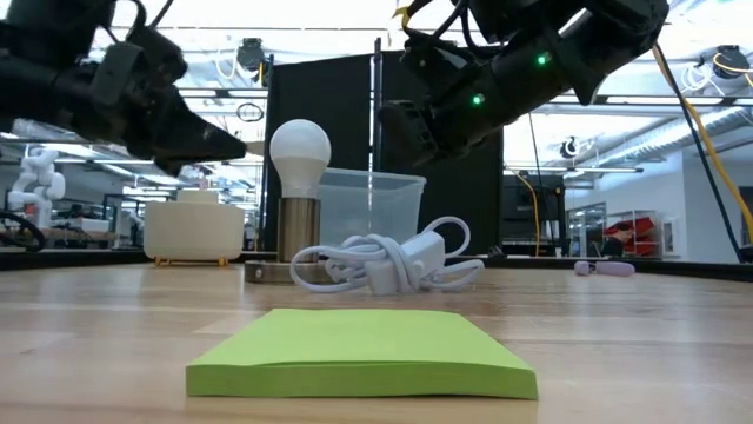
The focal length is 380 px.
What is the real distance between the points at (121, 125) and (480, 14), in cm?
29.0
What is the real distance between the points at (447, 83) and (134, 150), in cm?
29.4
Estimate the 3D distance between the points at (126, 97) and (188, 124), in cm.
7.8
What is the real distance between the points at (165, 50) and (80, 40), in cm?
7.0
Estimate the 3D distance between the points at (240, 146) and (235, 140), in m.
0.007
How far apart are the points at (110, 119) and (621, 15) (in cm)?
38.5
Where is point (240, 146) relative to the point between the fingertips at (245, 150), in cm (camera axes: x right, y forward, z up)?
-0.1, -1.0, 0.2
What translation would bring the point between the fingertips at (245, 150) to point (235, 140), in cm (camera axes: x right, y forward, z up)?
-0.5, -1.2, 0.7
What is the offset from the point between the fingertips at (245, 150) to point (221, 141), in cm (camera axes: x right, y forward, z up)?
-1.6, -1.8, 0.5
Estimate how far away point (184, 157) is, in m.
0.371
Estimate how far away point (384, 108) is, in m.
0.309
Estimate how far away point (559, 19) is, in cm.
31.8
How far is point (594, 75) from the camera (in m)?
0.290
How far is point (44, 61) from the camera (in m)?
0.324
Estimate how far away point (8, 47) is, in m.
0.321
